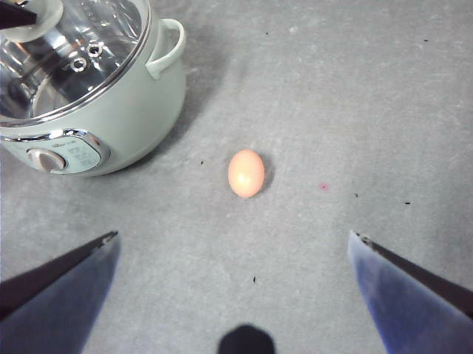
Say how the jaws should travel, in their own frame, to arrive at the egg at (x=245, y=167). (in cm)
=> In the end effector's own frame, reaching the egg at (x=245, y=167) takes a move of 0.4 centimetres right, 5.5 centimetres down and 23.7 centimetres forward.
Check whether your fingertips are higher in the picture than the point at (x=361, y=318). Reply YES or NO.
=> YES.
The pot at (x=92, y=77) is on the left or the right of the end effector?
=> Relative to the gripper, the pot at (x=92, y=77) is on the left.
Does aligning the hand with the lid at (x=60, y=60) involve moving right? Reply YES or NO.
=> NO
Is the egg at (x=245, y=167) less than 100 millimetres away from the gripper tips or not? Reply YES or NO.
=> NO
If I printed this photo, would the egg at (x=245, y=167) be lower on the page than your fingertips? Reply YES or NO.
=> NO.
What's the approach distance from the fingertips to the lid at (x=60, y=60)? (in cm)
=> The gripper's remaining advance to be level with the lid at (x=60, y=60) is 35.3 centimetres.
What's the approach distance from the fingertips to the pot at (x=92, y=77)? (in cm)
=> Depth-wise, along the approach, the pot at (x=92, y=77) lies in front of the fingers by 35.8 centimetres.
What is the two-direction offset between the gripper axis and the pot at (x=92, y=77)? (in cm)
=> The sideways and vertical offset from the gripper's axis to the pot at (x=92, y=77) is 20.2 centimetres left and 3.2 centimetres up.
